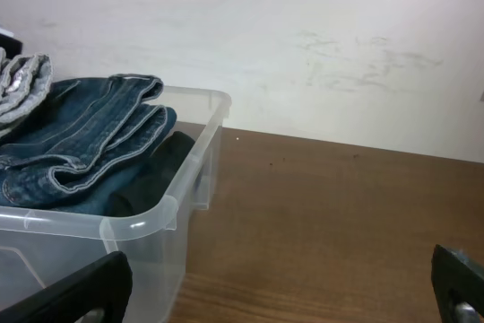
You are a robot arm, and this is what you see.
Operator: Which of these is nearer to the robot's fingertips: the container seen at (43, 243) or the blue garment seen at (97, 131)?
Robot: container
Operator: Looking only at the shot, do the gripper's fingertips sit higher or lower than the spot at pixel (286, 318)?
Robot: higher
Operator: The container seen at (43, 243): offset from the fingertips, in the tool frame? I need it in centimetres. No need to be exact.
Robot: 14 left, 5 down and 7 forward
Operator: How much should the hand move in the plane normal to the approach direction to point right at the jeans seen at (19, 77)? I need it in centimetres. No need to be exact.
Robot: 25 left and 3 up
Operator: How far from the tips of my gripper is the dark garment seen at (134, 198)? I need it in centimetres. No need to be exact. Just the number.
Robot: 19
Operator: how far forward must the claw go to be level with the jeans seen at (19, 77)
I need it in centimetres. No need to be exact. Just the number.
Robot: 22
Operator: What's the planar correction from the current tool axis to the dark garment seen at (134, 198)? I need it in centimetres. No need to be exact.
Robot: 12 left and 6 down
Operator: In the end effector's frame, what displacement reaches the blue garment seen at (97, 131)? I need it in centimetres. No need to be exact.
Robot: 17 left, 2 down and 20 forward
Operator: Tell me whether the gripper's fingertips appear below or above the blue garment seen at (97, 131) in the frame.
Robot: below
